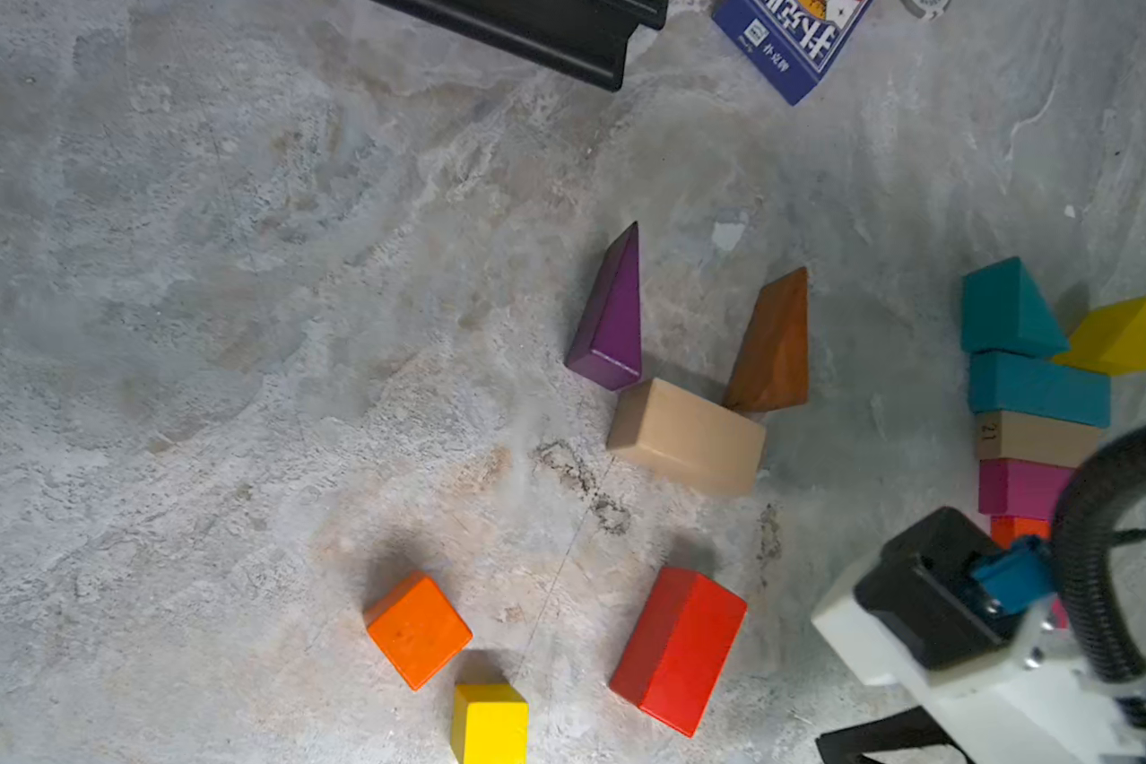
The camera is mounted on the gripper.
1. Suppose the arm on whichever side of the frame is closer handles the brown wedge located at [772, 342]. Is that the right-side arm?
yes
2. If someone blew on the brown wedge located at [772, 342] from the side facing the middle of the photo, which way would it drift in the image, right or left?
right
